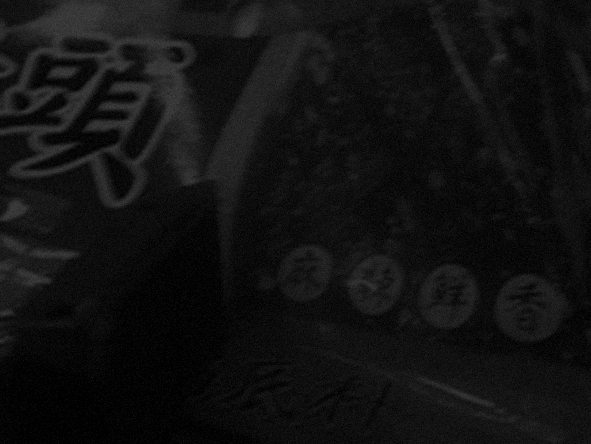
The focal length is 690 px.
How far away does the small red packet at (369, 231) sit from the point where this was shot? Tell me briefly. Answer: I'd say 9.0cm.
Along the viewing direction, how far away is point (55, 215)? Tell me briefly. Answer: Around 9.5cm.
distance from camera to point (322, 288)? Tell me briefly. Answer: Depth: 9.0cm.
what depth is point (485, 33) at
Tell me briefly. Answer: That's 9.3cm.
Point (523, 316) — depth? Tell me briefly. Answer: 9.6cm.
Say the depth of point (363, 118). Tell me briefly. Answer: It's about 9.4cm away.
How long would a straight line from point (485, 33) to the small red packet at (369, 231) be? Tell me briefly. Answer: The distance is about 3.3cm.
